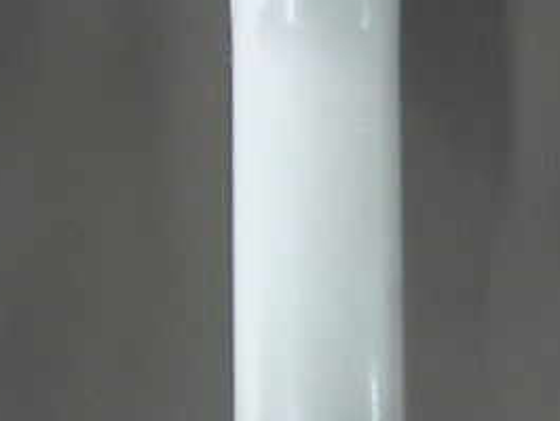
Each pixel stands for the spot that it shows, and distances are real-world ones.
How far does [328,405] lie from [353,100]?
0.136 feet

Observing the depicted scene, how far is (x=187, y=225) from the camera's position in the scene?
0.686 feet

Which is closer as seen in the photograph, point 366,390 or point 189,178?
point 366,390

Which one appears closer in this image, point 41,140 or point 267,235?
point 267,235

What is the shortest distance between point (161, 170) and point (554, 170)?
8.2 cm

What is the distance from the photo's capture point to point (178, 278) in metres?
0.213

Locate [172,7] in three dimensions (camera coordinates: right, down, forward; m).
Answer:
(-0.021, -0.040, 0.195)

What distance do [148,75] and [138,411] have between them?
0.078m

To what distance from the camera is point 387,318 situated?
0.442 ft

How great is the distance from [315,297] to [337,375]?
0.036 feet

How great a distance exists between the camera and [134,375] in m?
0.220

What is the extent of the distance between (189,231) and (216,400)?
41 millimetres

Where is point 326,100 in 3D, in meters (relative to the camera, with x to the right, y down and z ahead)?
(0.006, -0.015, 0.132)

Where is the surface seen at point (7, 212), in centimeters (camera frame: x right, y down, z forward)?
(-5.9, 0.0, 20.8)

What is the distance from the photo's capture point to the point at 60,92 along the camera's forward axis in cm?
20.0

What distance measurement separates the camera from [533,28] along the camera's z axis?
7.73 inches

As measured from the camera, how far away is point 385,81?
0.446 ft

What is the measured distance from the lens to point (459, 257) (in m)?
0.211

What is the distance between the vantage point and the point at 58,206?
0.208m
